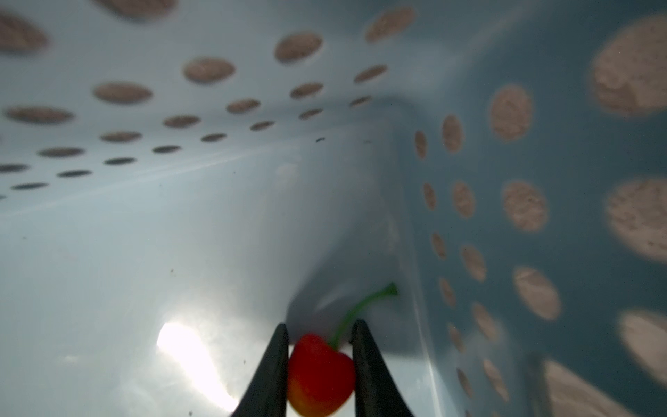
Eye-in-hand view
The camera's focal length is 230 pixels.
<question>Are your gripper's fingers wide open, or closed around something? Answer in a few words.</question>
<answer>Closed around something</answer>
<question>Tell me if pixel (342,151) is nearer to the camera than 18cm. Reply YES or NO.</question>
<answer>YES</answer>
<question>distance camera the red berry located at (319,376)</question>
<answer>7.7cm</answer>
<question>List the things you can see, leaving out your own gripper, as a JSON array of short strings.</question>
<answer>["red pepper or cherry with a green stem", "light blue-grey basket with round holes"]</answer>
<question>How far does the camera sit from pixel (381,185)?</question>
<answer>9.2cm</answer>
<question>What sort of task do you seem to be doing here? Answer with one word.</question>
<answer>Grasping</answer>
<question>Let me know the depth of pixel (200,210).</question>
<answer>9.1cm</answer>
